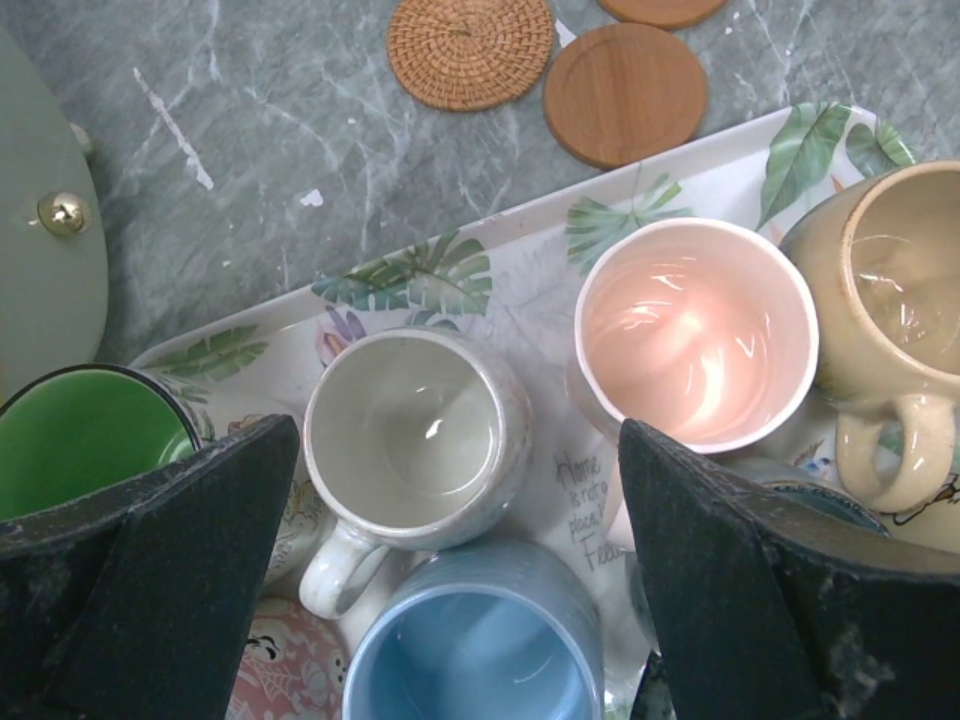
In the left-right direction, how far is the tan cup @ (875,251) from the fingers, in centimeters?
18cm to the right
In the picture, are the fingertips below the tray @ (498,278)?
Yes
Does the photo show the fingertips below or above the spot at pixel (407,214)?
Below
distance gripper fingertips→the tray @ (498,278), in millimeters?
Approx. 180mm
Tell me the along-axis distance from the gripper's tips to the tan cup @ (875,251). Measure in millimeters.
Approx. 132mm
